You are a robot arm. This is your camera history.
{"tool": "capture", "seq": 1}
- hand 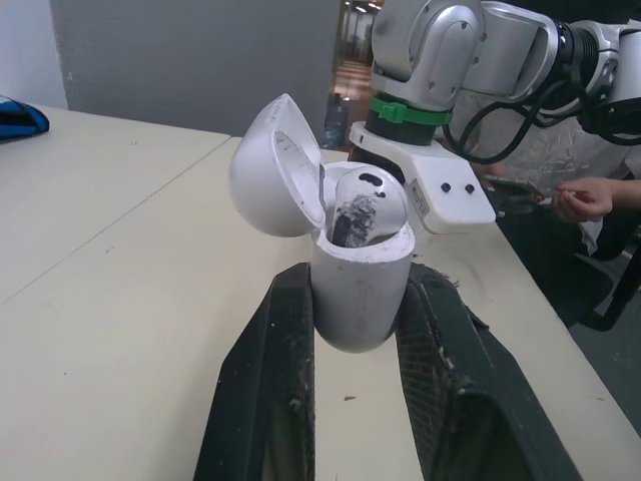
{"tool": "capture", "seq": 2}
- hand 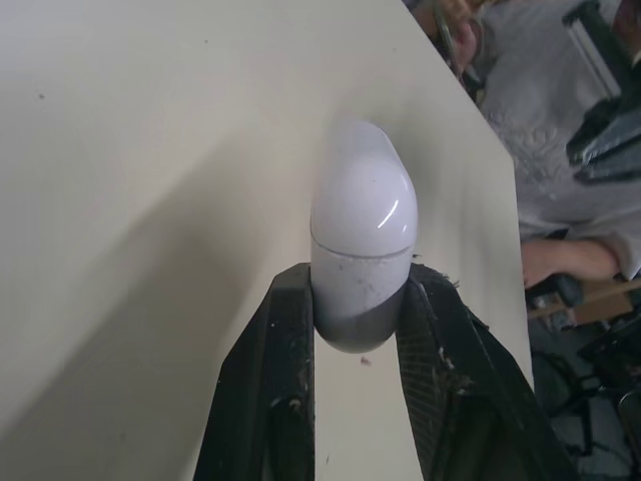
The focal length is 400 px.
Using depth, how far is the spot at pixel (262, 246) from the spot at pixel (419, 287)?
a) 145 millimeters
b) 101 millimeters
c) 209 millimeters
b
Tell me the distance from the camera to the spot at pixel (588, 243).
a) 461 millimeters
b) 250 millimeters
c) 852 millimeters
c
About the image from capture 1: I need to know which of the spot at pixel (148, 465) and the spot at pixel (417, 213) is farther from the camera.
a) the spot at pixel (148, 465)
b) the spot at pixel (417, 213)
b
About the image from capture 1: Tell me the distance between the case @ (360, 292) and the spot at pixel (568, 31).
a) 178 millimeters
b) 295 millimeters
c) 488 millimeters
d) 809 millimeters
b
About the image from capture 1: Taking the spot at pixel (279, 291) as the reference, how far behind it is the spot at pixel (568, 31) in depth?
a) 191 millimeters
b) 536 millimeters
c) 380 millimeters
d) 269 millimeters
a
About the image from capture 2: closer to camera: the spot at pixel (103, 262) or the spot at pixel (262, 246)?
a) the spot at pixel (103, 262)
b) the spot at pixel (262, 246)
a
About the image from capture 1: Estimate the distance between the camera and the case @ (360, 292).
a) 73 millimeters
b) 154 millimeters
a
